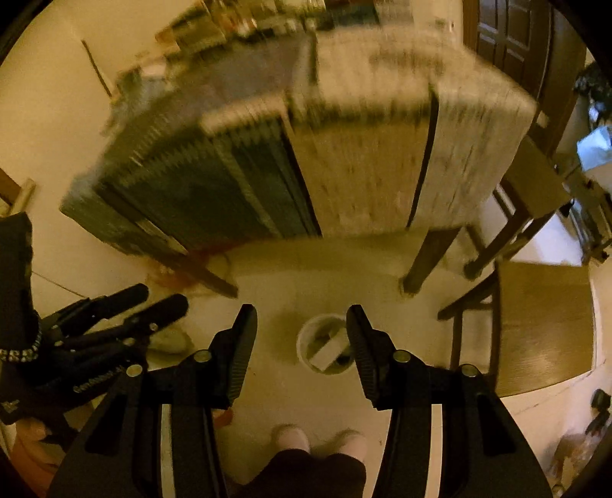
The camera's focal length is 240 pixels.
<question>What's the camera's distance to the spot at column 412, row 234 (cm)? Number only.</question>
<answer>84.5</answer>
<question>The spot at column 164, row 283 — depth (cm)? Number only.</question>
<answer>88.7</answer>
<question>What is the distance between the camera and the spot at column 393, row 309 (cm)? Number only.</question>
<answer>75.0</answer>
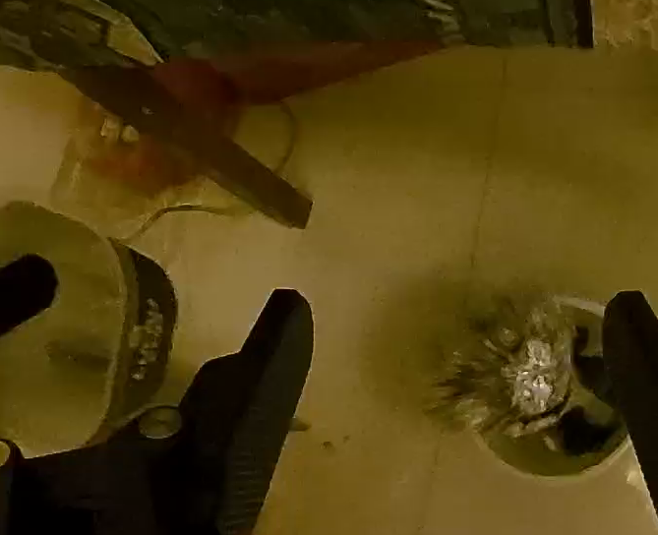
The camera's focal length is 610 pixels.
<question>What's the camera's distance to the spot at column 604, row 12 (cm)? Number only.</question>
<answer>21.9</answer>
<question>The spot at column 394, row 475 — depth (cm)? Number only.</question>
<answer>74.4</answer>
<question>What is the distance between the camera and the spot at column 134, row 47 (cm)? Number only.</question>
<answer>35.9</answer>
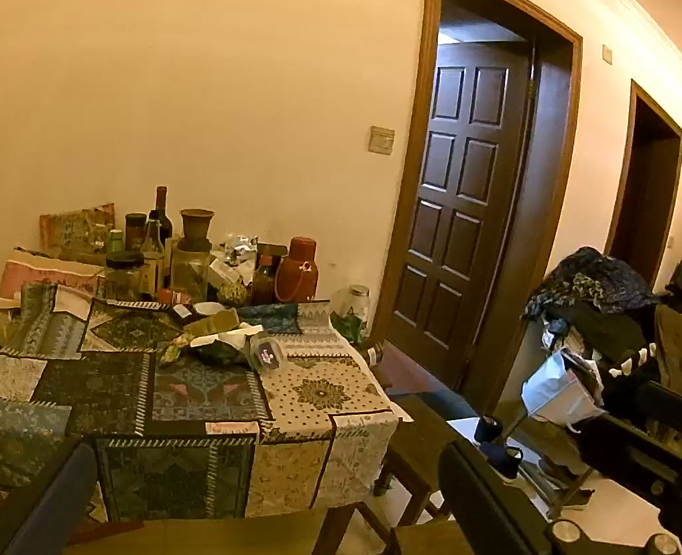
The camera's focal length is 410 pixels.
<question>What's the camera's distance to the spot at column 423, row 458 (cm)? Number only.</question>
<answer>102.0</answer>
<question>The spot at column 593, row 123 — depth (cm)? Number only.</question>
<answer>162.5</answer>
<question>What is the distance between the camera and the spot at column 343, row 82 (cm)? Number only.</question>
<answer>121.2</answer>
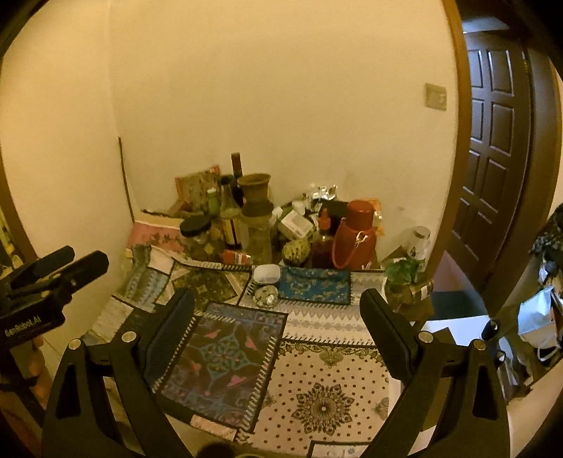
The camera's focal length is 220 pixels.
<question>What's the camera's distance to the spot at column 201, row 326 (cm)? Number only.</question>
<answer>44.6</answer>
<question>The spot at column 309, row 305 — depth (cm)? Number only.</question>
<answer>47.9</answer>
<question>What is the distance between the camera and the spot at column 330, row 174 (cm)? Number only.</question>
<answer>73.8</answer>
